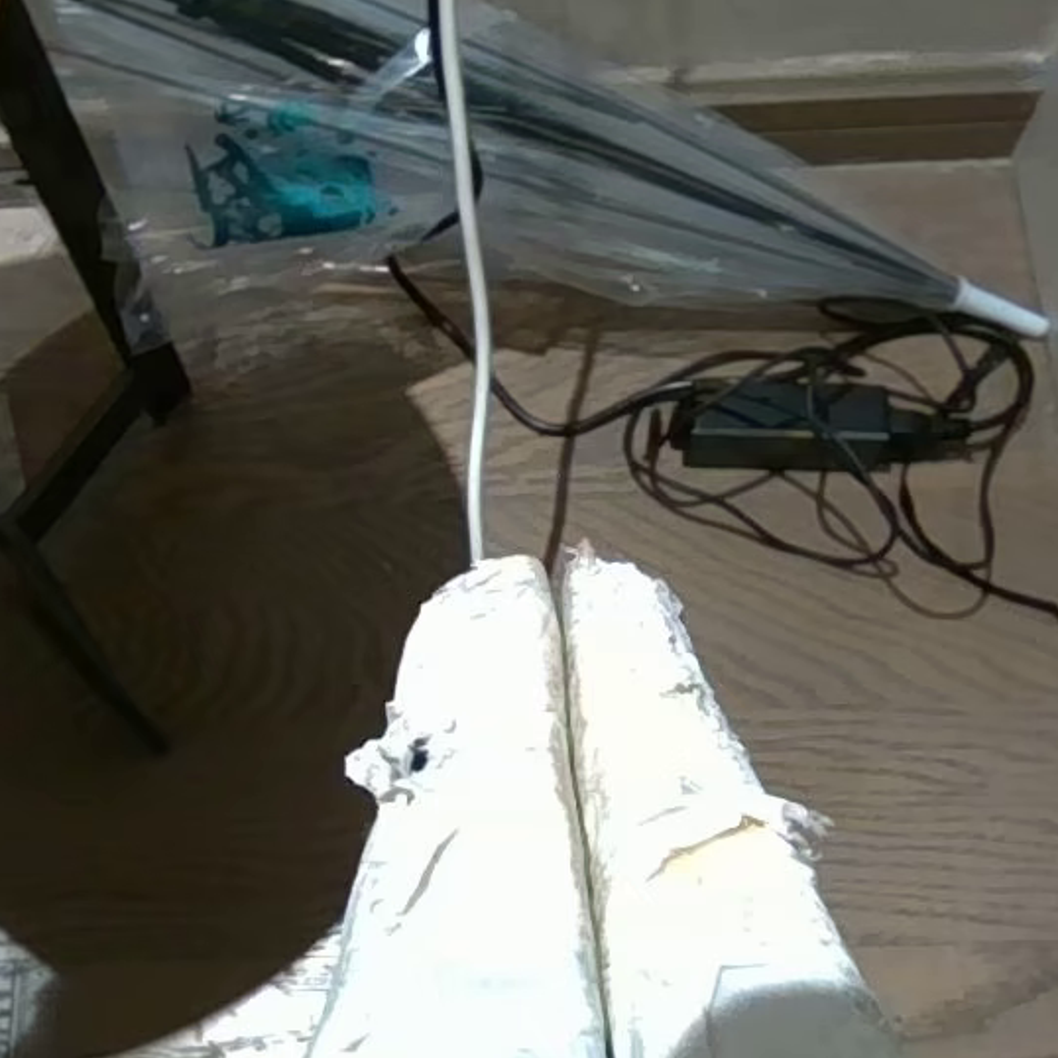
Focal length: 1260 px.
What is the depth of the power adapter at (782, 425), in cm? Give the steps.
True size ≈ 15.7 cm
Opposite edges: (677, 425), (952, 425)
Size in the image = 952 - 677 = 275 px
Distance from the camera = focal length × true size / size in the image = 1260 × 15.7 / 275 = 71.9 cm
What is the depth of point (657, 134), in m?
0.664
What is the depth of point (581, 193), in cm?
67.5
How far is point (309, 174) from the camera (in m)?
0.628
